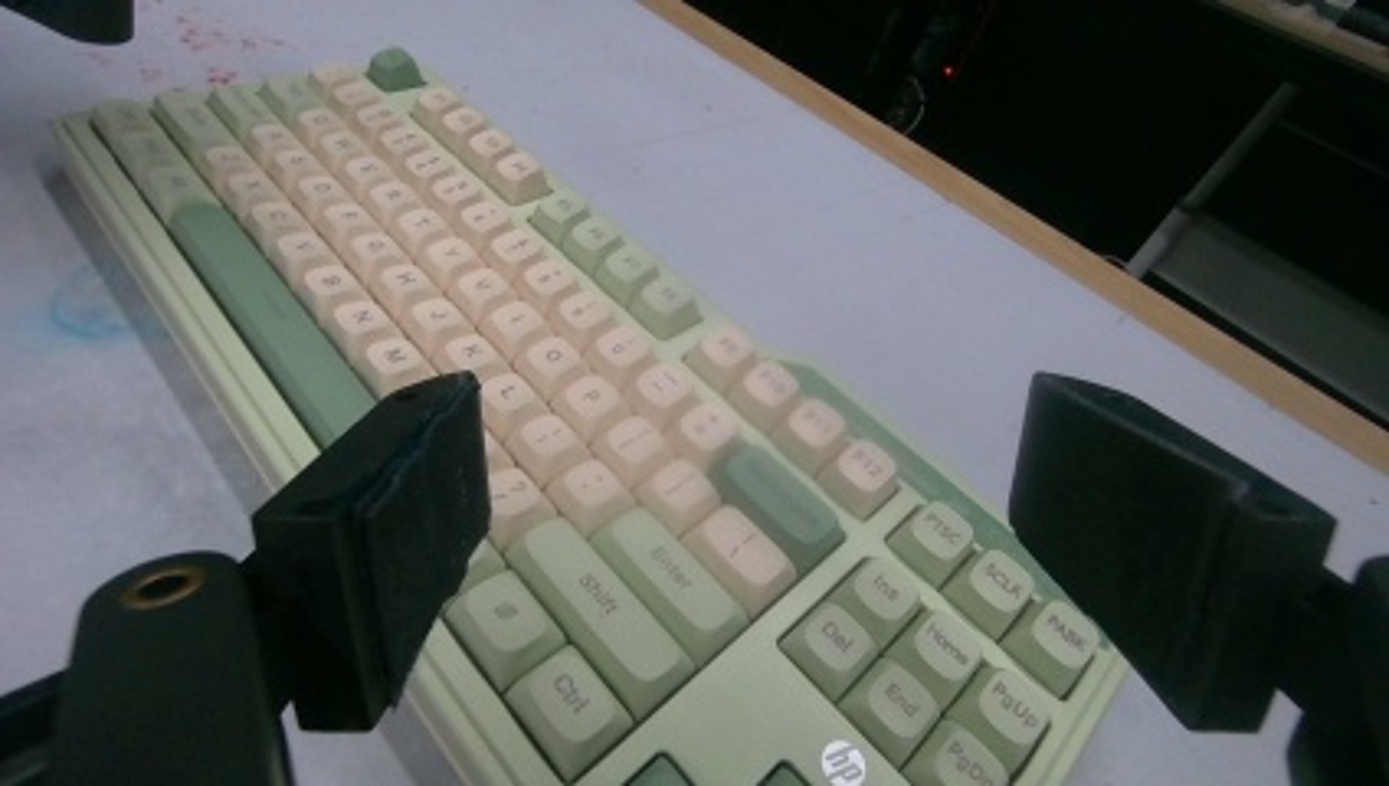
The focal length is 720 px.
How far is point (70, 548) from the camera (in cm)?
17.2
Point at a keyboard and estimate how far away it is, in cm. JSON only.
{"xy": [748, 610], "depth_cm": 17.5}
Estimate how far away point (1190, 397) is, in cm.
34.1
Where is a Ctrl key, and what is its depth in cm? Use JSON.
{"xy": [571, 712], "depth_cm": 14.6}
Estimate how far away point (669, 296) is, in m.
0.237
